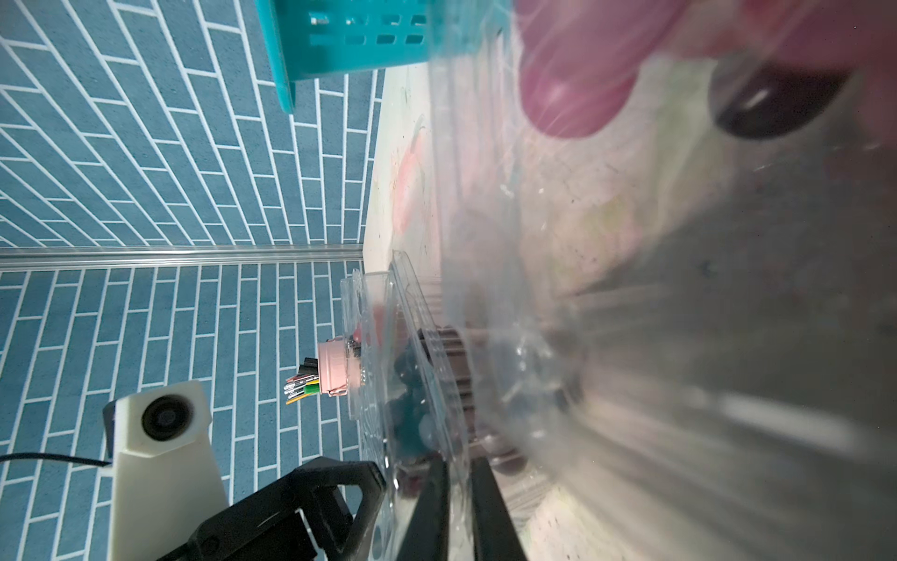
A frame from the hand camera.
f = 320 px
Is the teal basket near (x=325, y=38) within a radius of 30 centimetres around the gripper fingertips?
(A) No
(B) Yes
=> B
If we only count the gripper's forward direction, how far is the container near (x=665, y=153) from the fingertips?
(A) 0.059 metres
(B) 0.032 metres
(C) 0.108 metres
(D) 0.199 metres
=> B
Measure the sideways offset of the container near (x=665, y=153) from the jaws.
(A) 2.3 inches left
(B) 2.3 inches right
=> B
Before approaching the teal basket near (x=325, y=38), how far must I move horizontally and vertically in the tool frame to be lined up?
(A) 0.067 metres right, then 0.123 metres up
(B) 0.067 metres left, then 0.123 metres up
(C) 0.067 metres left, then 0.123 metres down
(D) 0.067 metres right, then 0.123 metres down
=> B
